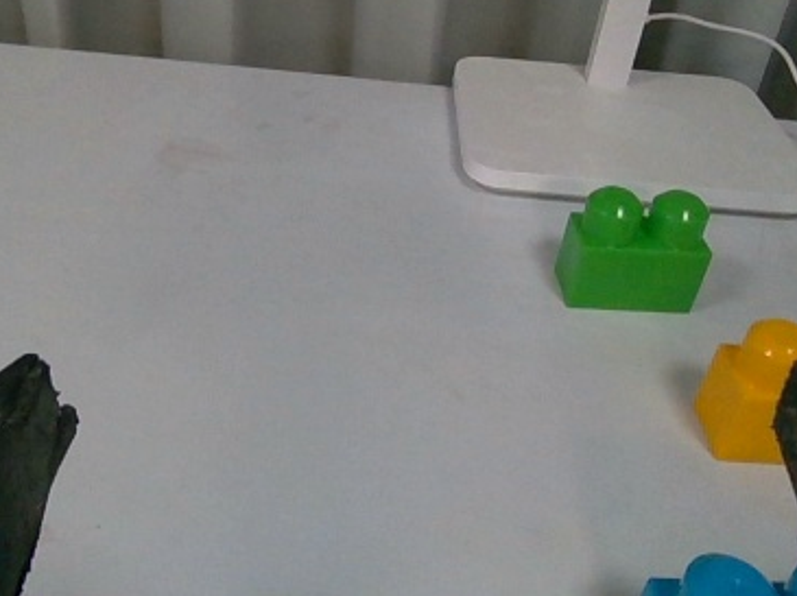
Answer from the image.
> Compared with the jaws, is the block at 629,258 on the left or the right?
Right.
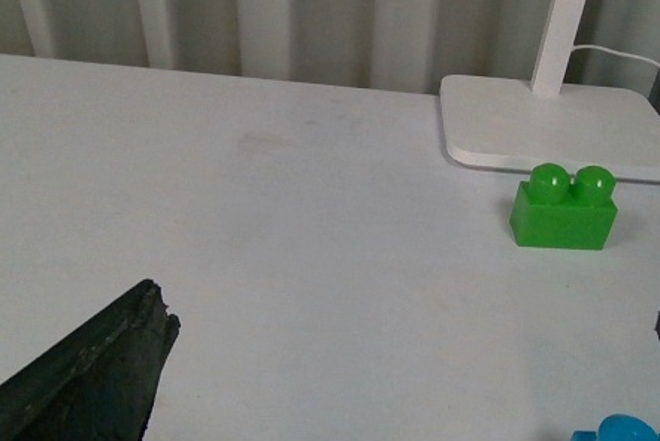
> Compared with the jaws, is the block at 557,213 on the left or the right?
Right.
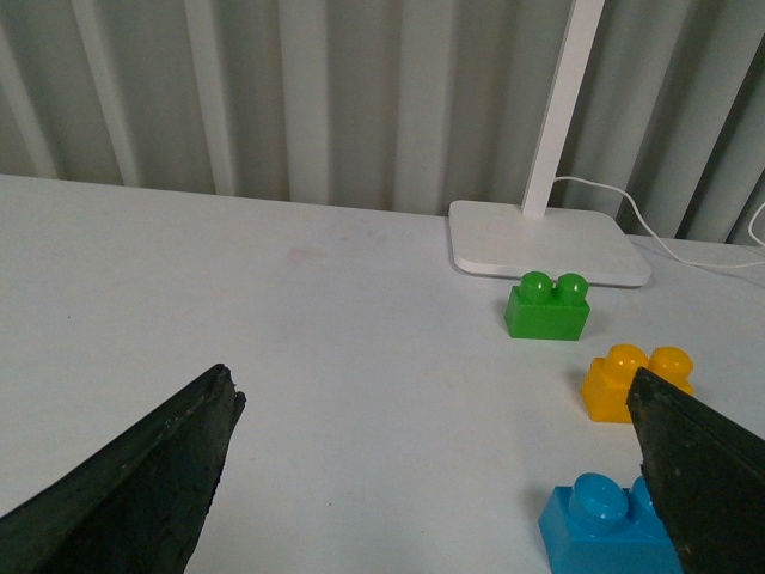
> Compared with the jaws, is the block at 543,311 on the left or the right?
Right.
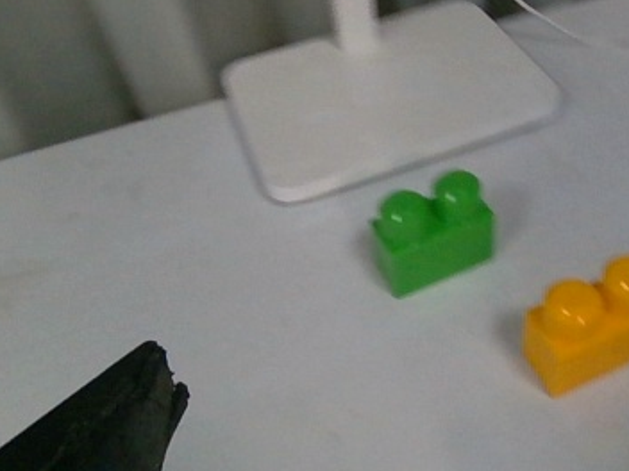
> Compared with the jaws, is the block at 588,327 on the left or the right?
Right.
